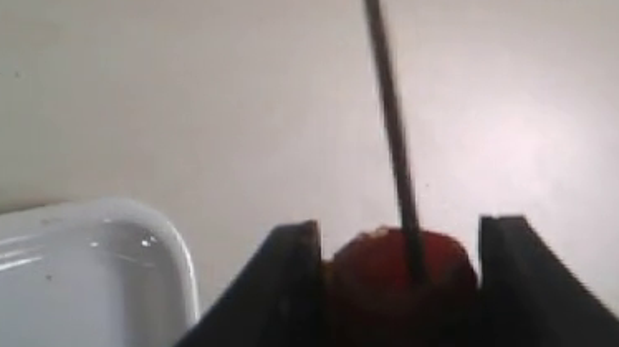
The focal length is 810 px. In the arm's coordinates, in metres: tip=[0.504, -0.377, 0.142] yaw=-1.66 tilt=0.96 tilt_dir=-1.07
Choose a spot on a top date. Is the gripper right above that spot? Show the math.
Top date: pixel (406, 326)
Spot straight below the gripper: (397, 280)
Offset right in the image ≈ -0.009 m
Offset up in the image ≈ -0.004 m
Image right, in the arm's axes = (cos(yaw), sin(yaw)) = (cos(-1.66), sin(-1.66)) = (-0.089, -0.996)
Image up, in the arm's axes = (-sin(yaw), cos(yaw)) = (0.996, -0.089)
Move = offset right × image right + offset up × image up = -0.009 × (-0.089, -0.996) + (-0.004) × (0.996, -0.089) = (-0.003, 0.009) m
New position = tip + move = (0.504, -0.377) + (-0.003, 0.009) = (0.501, -0.368) m
Length of the move = √((-0.003)² + 0.009²) = 0.009 m
Lined up (within 0.02 m)? 0.009 < 0.02, so yes
